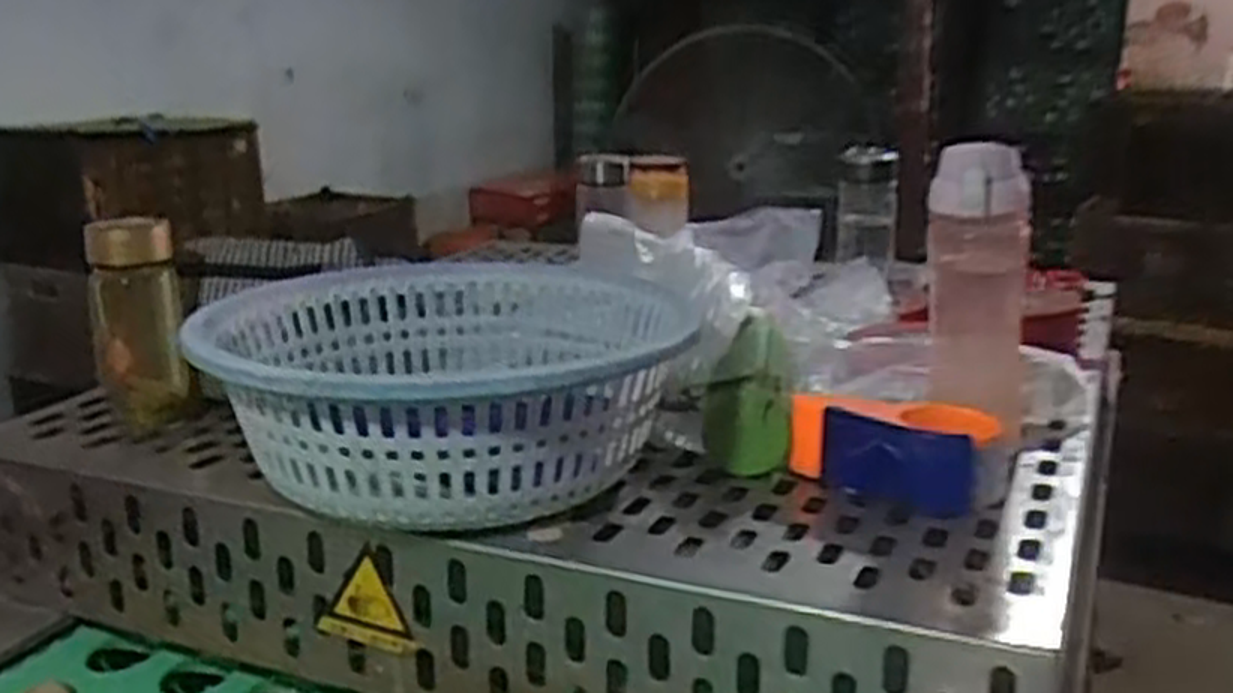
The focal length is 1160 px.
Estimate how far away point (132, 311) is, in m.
0.972
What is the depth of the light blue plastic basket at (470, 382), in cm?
89.0
